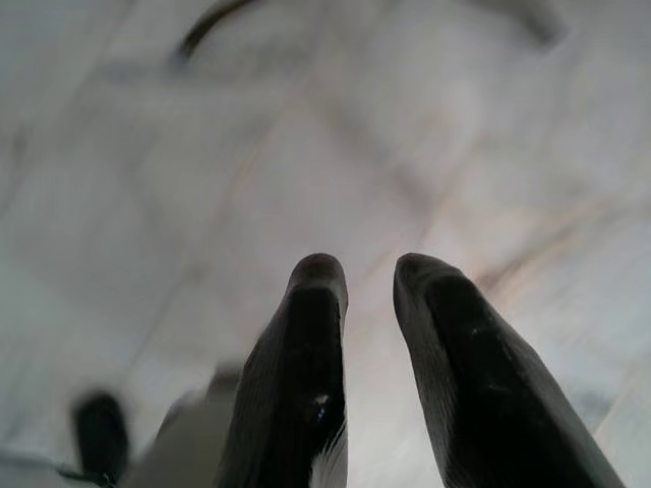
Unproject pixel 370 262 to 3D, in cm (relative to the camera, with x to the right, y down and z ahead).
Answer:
(7.1, 3.7, 65.2)

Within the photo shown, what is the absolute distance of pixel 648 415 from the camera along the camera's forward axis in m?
0.633

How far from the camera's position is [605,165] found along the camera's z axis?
76.2 centimetres

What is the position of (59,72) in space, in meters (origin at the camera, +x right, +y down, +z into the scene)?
(-0.522, -0.327, 0.799)

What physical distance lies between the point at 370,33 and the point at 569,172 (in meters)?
0.459

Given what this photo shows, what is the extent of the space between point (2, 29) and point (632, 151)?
1.246 metres

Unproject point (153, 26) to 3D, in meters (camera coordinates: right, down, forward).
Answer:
(-0.333, -0.411, 0.787)

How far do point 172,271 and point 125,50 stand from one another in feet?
1.516

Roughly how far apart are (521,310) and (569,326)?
0.265 feet

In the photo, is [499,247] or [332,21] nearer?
[499,247]

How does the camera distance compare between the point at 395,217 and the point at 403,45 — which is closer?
the point at 395,217

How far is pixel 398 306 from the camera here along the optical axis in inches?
3.62

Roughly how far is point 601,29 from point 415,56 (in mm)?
377

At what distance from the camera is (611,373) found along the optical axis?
2.098 ft

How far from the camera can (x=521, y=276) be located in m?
0.656

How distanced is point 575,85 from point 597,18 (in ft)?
0.494

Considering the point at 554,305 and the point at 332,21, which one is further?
the point at 332,21

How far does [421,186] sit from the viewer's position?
0.687 m

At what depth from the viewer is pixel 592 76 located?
80.1 centimetres

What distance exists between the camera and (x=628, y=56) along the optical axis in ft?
2.647

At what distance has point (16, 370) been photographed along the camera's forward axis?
63.4 cm
